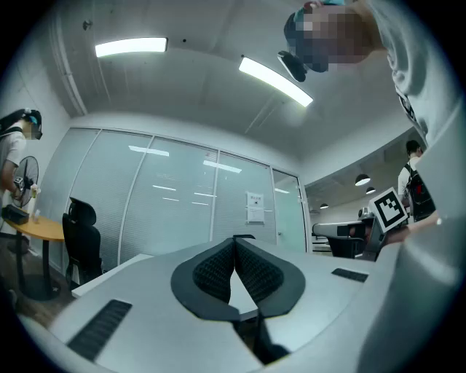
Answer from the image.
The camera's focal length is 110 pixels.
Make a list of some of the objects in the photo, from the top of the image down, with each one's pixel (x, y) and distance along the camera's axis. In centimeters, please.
- white paper sign: [256, 200], 189.1 cm
- white paper sign: [254, 214], 178.0 cm

